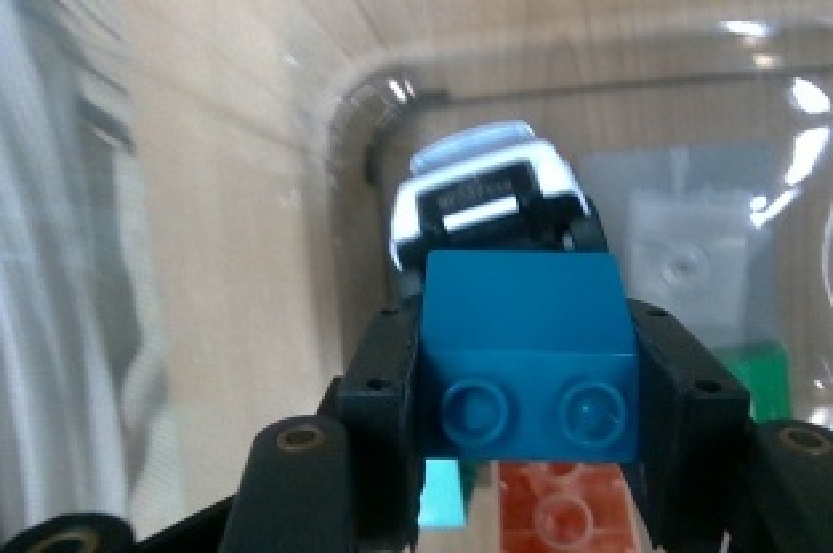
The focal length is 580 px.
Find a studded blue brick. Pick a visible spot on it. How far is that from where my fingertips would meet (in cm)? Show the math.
Where the fingertips would meet: pixel (505, 351), depth: about 11.2 cm
Studded blue brick: pixel (528, 338), depth: about 8.7 cm
Forward = object depth - fingertip depth = 8.7 - 11.2 = -2.5 cm
Right of the fingertips: about 0.2 cm
Down from the fingertips: about -0.3 cm
Distance = sqrt(forward^2 + right^2 + down^2) = sqrt((-2.5)^2 + 0.2^2 + (-0.3)^2) = 2.5 cm
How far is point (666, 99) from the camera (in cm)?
15.4
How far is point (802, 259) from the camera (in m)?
0.157
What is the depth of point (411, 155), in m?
0.163
